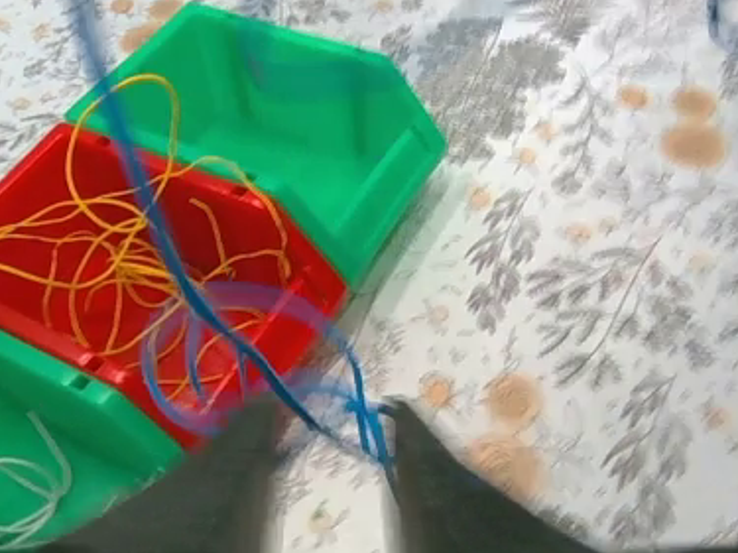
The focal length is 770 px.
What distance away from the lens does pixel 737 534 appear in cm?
34.5

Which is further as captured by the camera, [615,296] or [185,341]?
[615,296]

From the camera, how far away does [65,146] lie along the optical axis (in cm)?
41.9

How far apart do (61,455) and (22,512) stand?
0.106 feet

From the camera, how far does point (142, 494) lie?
0.091 metres

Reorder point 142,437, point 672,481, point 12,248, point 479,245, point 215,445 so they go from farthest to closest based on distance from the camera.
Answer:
point 479,245 > point 12,248 > point 672,481 > point 142,437 > point 215,445

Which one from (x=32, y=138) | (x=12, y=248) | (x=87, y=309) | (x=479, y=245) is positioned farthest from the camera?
(x=32, y=138)

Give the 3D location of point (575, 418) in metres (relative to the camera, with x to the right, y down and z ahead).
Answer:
(0.103, 0.071, 0.385)

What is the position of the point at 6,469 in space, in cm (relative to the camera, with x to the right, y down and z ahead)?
(-18.1, 9.6, 37.3)

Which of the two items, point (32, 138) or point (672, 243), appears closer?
point (672, 243)

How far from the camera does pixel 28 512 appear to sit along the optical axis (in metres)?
0.363

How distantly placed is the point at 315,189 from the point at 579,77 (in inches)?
8.02

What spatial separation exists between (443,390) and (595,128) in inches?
8.67

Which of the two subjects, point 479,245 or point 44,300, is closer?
point 44,300

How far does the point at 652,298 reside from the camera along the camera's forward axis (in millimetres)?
427

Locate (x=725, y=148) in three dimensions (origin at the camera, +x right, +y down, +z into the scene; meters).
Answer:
(0.223, -0.080, 0.495)

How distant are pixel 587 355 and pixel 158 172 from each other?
242mm

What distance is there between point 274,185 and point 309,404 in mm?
113

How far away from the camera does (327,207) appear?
481 millimetres

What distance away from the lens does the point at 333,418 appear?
392 millimetres

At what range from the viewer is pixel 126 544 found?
2.94 inches

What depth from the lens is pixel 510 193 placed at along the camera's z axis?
0.481 metres

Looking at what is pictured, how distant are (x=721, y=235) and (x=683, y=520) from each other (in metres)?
0.179
